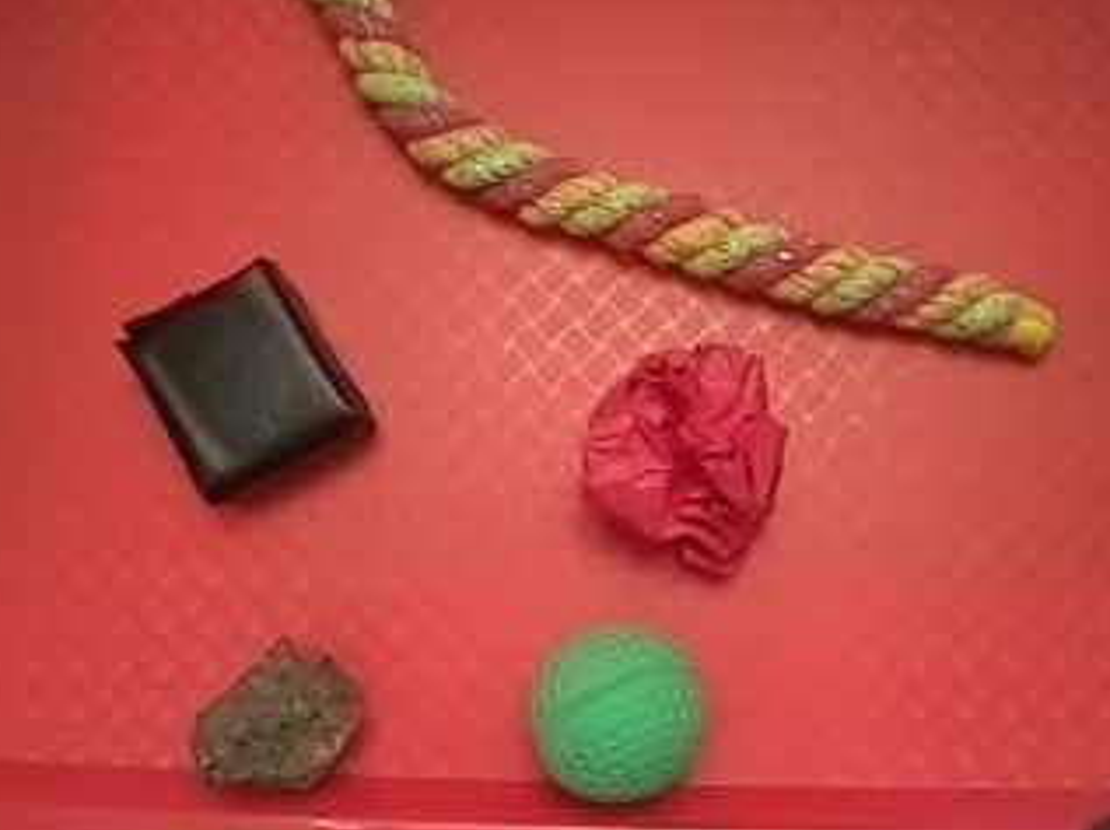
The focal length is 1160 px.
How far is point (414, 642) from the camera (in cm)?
29.2
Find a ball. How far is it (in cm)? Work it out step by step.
Pixel: (618, 716)
Endpoints: (530, 716), (705, 716)
Size in the image = 705 − 530 = 175 px
Physical size ≈ 4.1 cm
Depth = focal length × physical size / size in the image = 1160 × 4.1 / 175 = 27.2 cm
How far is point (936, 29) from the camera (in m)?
0.30
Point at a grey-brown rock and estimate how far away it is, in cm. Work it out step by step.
Pixel: (274, 716)
Endpoints: (221, 785), (342, 664)
Size in the image = √((342 − 221)² + (785 − 664)²) = 171 px
Physical size ≈ 4.1 cm
Depth = focal length × physical size / size in the image = 1160 × 4.1 / 171 = 27.8 cm
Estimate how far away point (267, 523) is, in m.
0.29
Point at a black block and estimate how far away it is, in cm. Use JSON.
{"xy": [246, 376], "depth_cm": 27.4}
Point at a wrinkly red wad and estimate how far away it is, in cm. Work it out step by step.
Pixel: (691, 457)
Endpoints: (640, 540), (740, 351)
Size in the image = √((740 − 640)² + (540 − 351)²) = 214 px
Physical size ≈ 5.0 cm
Depth = focal length × physical size / size in the image = 1160 × 5.0 / 214 = 27.1 cm
